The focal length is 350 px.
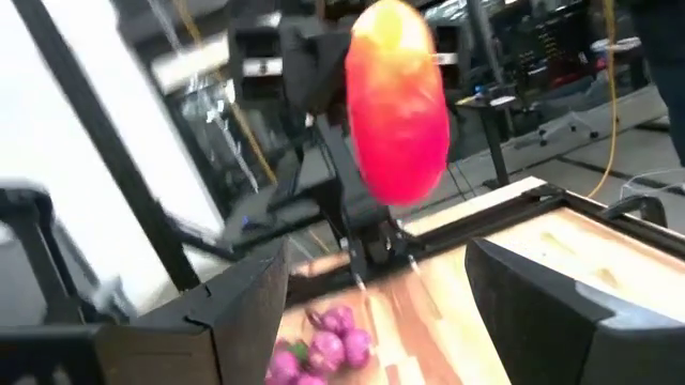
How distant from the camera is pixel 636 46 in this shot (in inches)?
86.35

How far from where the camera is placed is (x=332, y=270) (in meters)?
0.739

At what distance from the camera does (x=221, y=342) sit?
61 mm

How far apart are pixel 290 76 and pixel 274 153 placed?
350.6cm

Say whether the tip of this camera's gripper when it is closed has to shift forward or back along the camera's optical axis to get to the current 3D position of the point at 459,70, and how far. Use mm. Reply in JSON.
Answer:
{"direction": "forward", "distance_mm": 151}

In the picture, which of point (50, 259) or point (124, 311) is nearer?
point (50, 259)

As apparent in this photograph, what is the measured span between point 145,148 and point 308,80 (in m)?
3.401

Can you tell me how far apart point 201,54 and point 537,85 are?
9.793ft

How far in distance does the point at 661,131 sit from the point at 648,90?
3.958ft

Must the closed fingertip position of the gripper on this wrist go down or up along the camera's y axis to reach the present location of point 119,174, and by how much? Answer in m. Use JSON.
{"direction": "up", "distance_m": 0.050}

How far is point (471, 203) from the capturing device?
82.0cm

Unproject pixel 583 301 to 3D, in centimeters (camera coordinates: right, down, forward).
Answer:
(4.4, 2.0, 6.5)

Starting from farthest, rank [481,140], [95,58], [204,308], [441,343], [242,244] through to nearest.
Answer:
1. [481,140]
2. [95,58]
3. [242,244]
4. [441,343]
5. [204,308]

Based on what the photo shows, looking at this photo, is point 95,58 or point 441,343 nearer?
point 441,343

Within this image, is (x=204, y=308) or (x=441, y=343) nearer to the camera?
(x=204, y=308)

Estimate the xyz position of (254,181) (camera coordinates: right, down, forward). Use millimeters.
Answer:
(-1015, -126, 3711)

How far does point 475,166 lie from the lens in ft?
11.488

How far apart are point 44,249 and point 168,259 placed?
0.797 ft

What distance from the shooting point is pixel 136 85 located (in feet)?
10.622

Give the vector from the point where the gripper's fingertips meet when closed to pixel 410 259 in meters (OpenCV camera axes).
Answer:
(0.107, 0.109, 0.555)

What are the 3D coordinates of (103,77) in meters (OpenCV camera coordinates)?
(-2.086, -0.981, 2.907)

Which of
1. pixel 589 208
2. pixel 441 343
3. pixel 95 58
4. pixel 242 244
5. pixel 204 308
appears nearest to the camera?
pixel 204 308

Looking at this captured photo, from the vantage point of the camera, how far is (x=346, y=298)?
647mm

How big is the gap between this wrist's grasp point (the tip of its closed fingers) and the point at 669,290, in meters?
0.487

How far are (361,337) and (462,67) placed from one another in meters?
0.380

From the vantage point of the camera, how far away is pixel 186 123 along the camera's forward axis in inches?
141.27

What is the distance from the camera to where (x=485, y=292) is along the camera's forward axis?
9.2cm
